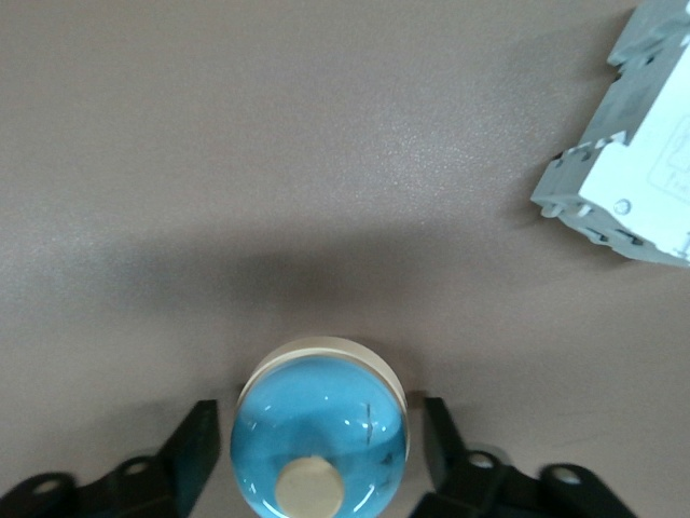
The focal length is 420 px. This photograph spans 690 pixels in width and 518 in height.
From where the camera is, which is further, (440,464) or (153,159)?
(153,159)

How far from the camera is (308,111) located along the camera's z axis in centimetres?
14.4

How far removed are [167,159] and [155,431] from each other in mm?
102

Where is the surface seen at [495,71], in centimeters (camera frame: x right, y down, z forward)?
(5.0, -6.4, 14.1)

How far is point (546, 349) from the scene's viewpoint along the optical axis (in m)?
0.150

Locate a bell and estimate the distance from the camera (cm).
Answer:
[319,422], 12.0 cm

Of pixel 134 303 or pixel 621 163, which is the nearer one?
pixel 621 163

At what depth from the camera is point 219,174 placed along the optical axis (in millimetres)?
147

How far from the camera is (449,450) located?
0.118 metres

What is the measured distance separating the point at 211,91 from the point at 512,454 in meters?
0.171

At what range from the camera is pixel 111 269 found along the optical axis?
15.3 centimetres

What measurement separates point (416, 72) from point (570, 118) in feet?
0.180

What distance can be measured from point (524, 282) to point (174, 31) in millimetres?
150

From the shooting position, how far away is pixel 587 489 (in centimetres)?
9.5

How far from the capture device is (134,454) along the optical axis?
0.160 meters

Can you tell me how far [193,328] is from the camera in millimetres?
154

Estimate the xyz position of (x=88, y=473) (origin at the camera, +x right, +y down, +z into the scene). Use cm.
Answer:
(-10.1, 8.3, 16.1)
